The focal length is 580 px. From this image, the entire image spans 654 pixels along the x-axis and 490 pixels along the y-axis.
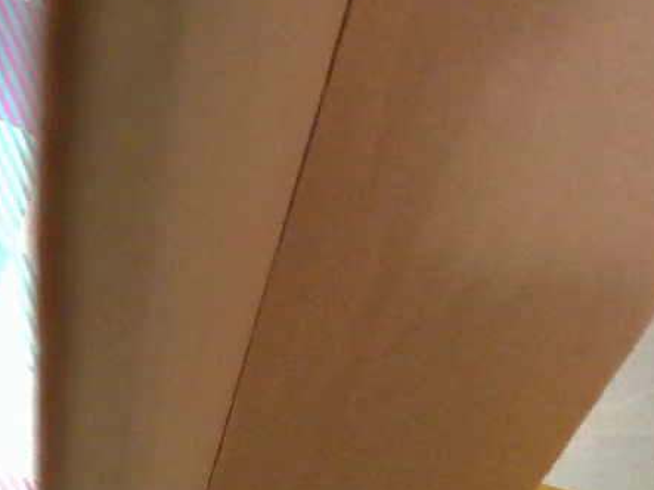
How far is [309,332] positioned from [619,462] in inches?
6.22

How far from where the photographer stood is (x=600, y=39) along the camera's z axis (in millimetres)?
50

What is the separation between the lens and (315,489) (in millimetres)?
68

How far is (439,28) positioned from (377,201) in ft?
0.051

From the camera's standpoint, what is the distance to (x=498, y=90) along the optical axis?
0.051 m

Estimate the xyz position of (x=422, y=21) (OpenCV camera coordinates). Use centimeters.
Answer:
(0.8, -1.8, 4.9)

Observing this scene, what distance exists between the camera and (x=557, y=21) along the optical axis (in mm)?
49

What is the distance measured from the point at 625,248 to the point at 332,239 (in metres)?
0.029

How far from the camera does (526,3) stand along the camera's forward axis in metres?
0.049

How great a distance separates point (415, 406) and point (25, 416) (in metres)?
0.485

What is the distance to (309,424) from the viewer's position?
64 millimetres

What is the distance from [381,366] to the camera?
6.2cm

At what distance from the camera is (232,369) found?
0.060m

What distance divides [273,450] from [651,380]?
156 millimetres

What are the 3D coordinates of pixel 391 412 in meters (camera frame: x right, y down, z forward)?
(0.007, 0.019, 0.064)

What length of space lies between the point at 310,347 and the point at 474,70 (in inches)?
1.23

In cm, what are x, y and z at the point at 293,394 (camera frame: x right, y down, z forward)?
(-0.4, 1.7, 6.3)

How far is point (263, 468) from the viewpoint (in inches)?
2.60
